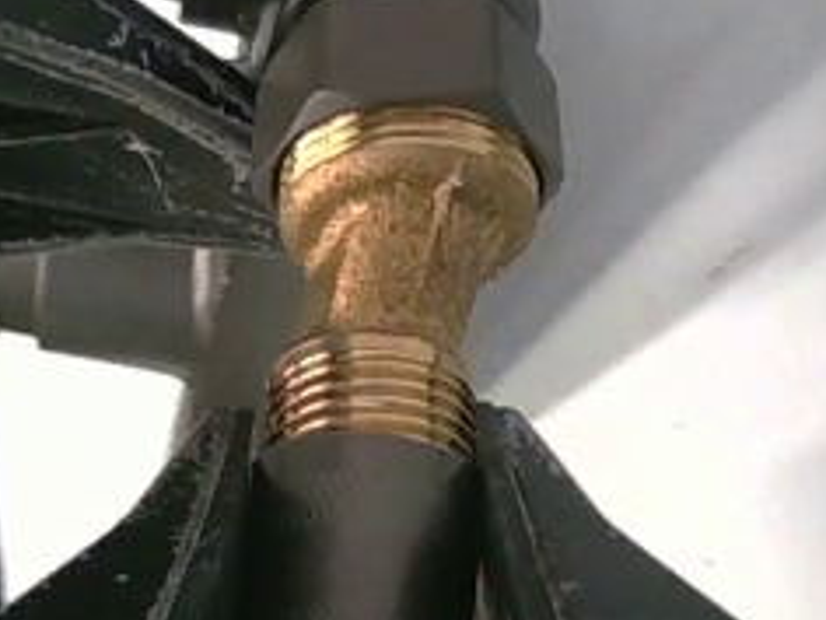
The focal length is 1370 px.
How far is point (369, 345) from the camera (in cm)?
12.7
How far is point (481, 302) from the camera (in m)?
0.254
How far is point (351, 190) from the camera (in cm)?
13.1
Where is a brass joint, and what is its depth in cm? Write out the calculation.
Position in the image: (407, 204)
Opposite edges: (386, 432), (415, 107)
Apparent span = sqrt((415 - 386)^2 + (432 - 107)^2) = 326 px
True span ≈ 3.1 cm
Distance from the camera = focal length * true span / apparent span = 1370 * 3.1 / 326 = 13.0 cm
